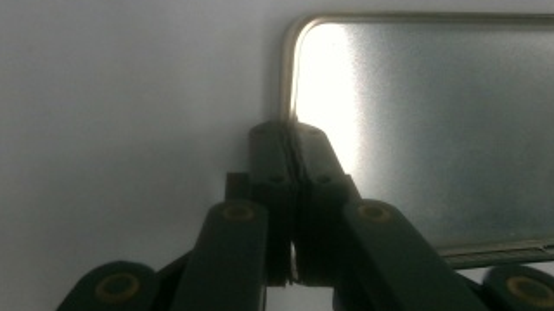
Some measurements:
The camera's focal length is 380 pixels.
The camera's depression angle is 66°.
